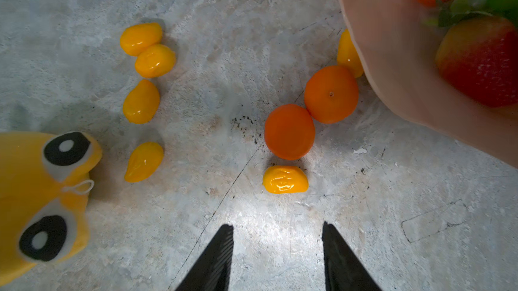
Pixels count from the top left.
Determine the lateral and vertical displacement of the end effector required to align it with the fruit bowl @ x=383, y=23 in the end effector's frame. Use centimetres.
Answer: 8.6cm to the right, then 8.1cm up
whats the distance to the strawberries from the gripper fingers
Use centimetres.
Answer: 15.8cm
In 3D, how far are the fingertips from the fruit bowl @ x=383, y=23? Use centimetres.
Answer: 16.1cm
